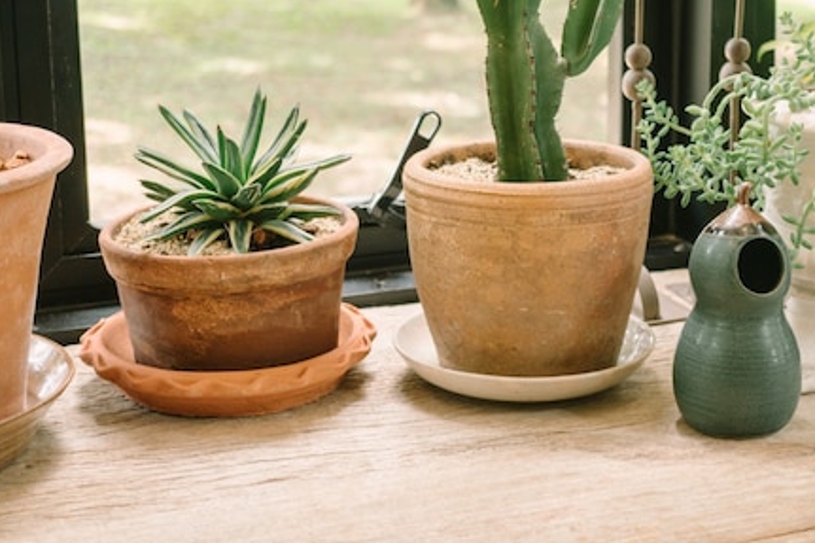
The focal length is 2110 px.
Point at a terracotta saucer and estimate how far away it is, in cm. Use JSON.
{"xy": [225, 385], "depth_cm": 134.3}
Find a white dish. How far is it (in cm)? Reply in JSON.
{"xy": [520, 385], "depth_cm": 135.6}
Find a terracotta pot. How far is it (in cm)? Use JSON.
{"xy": [231, 301], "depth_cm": 134.6}
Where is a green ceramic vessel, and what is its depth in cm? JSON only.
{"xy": [738, 332], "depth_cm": 131.5}
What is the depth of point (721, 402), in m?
1.319
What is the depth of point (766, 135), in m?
1.367
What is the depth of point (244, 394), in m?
1.343
